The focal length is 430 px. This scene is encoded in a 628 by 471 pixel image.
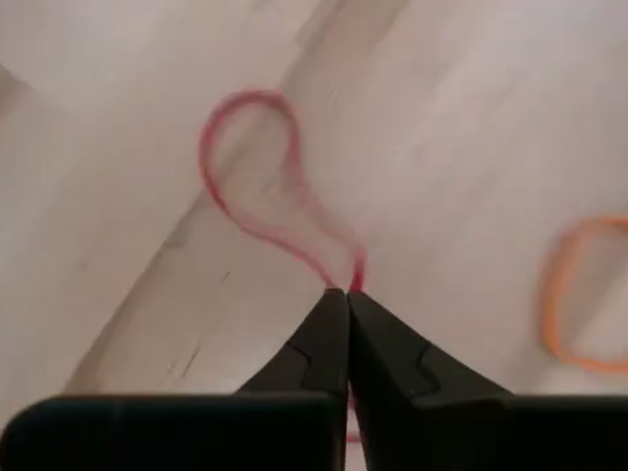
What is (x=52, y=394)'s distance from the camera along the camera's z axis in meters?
0.145

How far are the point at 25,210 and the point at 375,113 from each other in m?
0.122

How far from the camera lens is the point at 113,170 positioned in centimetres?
14.2

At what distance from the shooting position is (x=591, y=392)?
0.151 m

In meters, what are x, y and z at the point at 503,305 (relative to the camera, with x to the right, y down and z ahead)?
(0.066, 0.024, 0.149)

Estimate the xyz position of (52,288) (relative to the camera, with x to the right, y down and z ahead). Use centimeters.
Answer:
(-8.9, 1.8, 14.3)

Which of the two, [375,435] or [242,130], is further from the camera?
[242,130]

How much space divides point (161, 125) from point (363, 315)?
97 mm

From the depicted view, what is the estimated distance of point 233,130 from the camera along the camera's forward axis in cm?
14.3

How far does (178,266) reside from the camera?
5.69 inches

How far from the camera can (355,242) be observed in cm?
14.6

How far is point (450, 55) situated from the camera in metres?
0.145

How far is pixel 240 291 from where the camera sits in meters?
0.146

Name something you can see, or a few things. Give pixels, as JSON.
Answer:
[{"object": "red rubber band", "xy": [276, 195]}]

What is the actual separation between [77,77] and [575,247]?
0.178 meters

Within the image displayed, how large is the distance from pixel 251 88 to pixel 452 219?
0.081 meters

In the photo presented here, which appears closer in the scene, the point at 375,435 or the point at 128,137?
the point at 375,435
